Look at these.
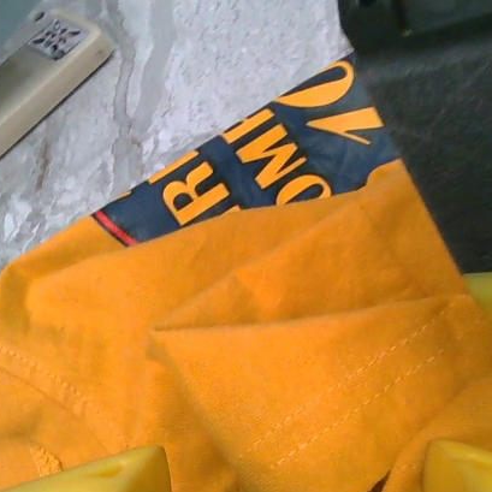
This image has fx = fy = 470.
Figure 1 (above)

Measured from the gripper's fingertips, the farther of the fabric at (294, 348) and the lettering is the lettering.
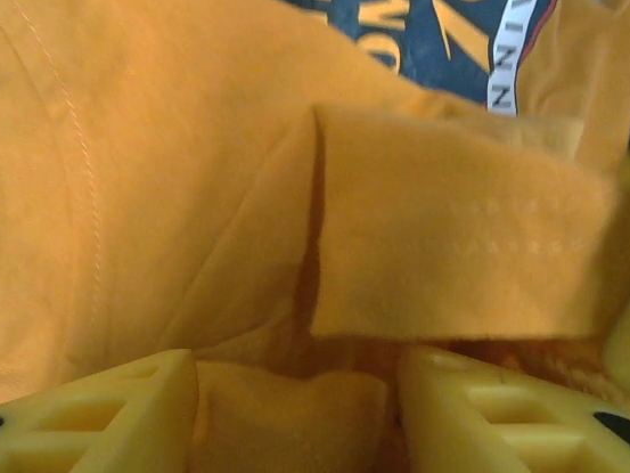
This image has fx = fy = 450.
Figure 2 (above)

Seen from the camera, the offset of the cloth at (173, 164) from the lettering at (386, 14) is 6.5 cm left, 5.6 cm down and 3.7 cm back.
